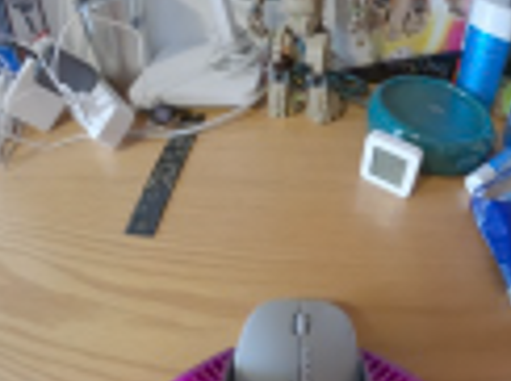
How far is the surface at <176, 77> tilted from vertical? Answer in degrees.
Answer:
88°
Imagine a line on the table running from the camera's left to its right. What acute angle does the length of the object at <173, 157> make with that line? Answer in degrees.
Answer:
80°
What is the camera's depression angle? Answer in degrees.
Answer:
45°
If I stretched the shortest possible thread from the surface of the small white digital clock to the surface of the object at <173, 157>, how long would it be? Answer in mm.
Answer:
150 mm
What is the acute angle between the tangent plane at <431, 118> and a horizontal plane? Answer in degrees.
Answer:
8°
